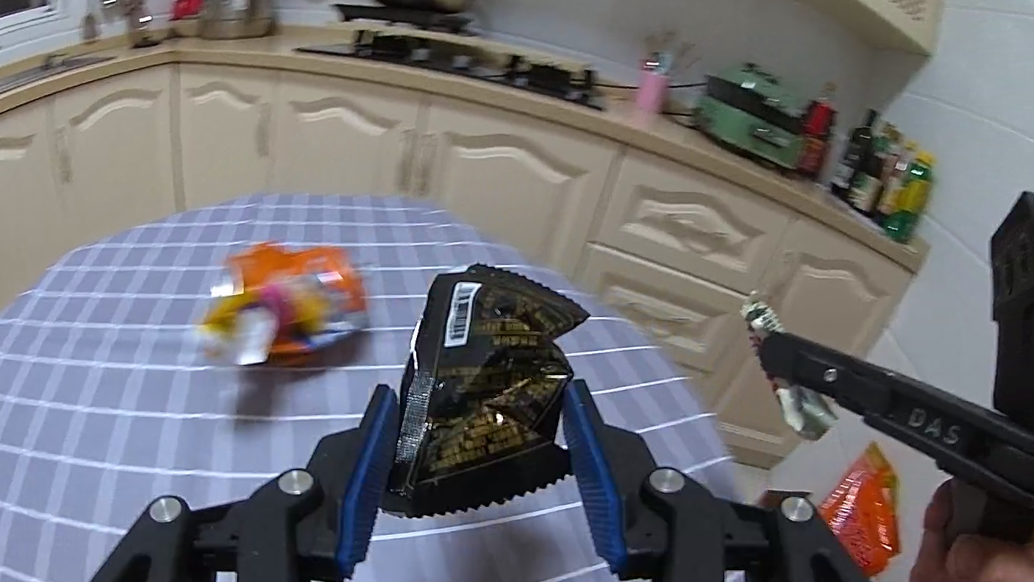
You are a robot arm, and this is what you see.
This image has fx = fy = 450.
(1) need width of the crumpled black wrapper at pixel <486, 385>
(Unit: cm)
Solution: 4.4 cm.
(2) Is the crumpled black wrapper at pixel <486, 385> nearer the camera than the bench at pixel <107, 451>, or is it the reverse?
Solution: The crumpled black wrapper.
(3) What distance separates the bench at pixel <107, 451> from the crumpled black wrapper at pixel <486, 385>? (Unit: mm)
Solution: 227 mm.
